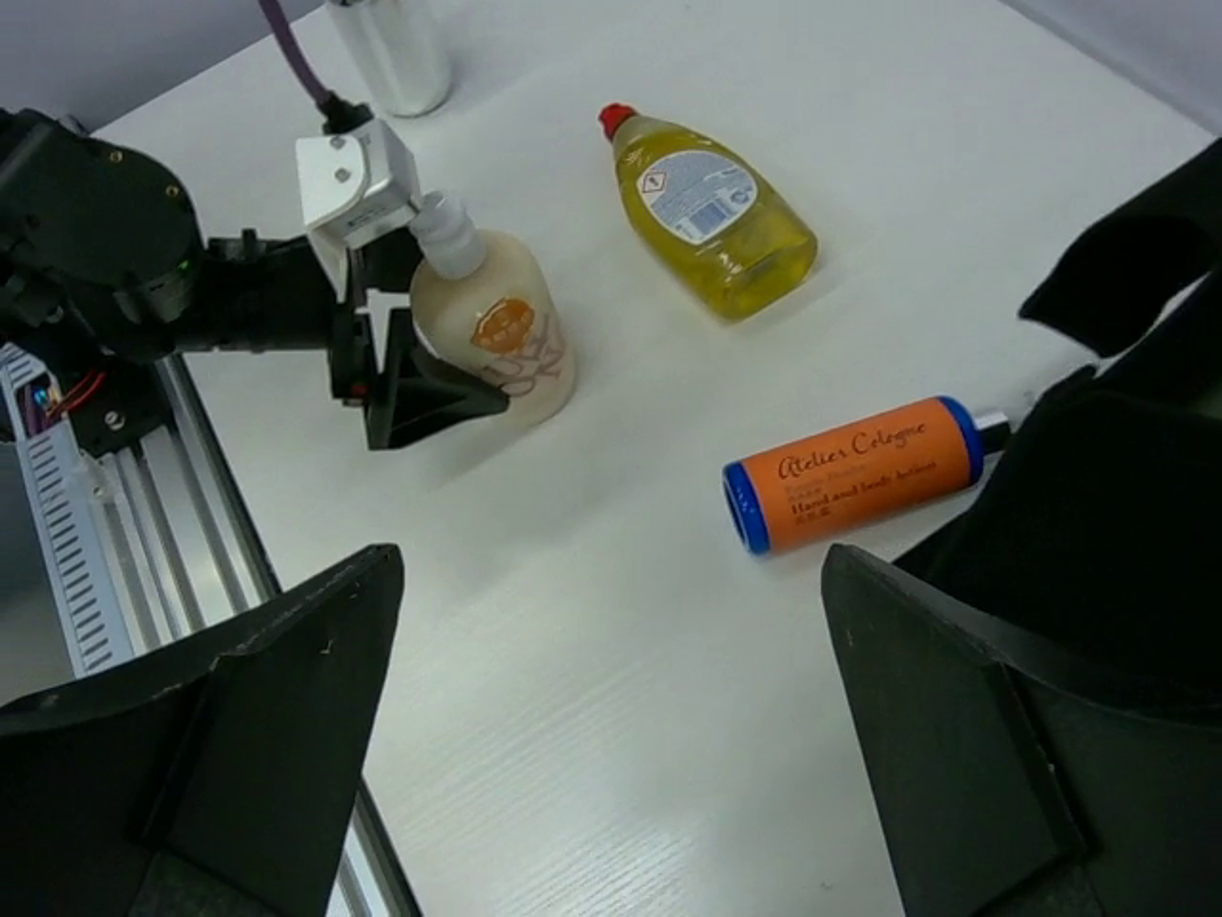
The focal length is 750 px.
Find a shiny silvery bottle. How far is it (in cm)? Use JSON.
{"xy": [392, 37], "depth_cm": 58.3}
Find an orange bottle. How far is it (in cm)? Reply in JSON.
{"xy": [898, 459], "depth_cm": 40.1}
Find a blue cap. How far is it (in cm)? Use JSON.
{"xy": [739, 495], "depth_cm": 41.0}
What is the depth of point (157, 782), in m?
0.072
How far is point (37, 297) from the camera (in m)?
0.332
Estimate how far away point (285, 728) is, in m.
0.099
